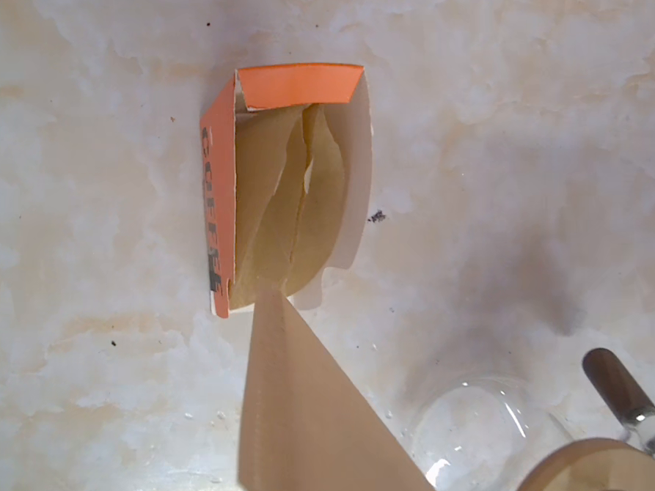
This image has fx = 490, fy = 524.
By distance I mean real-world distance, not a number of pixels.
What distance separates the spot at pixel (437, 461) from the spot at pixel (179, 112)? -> 280 mm
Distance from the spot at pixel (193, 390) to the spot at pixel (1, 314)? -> 117 mm
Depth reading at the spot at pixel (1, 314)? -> 265 mm
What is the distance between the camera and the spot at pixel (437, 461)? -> 351 mm
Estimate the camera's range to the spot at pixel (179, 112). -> 289 mm
